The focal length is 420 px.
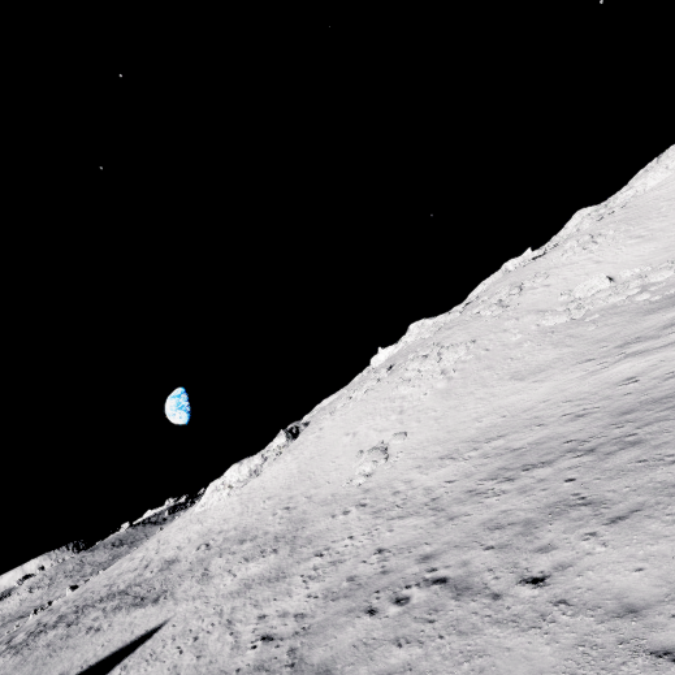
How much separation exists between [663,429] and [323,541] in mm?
15493

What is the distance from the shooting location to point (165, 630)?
20383 millimetres

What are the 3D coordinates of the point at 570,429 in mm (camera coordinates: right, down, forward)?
(9140, 3673, 16055)

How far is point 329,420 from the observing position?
43517 mm

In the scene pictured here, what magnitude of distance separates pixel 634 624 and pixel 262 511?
28501 millimetres

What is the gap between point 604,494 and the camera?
10741 millimetres

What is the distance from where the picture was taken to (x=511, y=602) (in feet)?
29.2

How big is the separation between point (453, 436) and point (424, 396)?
27.4ft

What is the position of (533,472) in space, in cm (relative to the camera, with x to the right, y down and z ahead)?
(694, 482, 1443)

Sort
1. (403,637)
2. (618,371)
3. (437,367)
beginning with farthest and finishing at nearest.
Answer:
(437,367) → (618,371) → (403,637)

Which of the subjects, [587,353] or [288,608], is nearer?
[288,608]

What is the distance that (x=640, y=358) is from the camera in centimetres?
1876

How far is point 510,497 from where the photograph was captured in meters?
13.7

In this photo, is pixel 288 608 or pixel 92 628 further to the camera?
pixel 92 628

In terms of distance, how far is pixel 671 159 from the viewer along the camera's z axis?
171 feet

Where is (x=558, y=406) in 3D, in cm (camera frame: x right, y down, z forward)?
(1039, 330, 1925)

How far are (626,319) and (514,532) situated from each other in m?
19.7

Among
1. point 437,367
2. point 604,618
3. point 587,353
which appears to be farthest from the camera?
point 437,367

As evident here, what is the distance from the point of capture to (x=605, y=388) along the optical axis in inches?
704

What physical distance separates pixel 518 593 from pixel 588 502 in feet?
11.2

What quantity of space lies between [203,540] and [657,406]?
32.5m

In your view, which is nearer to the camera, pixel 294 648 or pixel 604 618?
pixel 604 618

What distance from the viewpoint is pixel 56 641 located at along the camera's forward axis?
26.6m
